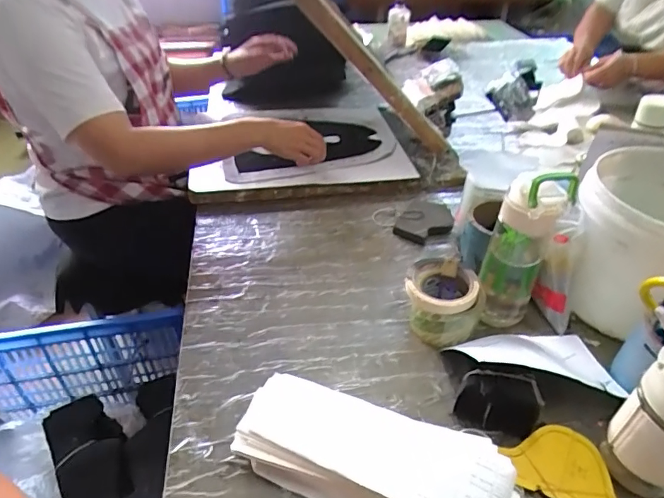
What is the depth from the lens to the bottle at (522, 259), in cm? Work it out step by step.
Edges: (548, 171), (496, 328)
Actual span parallel to the image plane ≈ 21.3 cm
Span in pixels = √((548 - 496)² + (328 - 171)²) = 165 px
Focal length ≈ 460 px
Depth = focal length · actual span / span in pixels = 460 · 21.3 / 165 = 59.4 cm
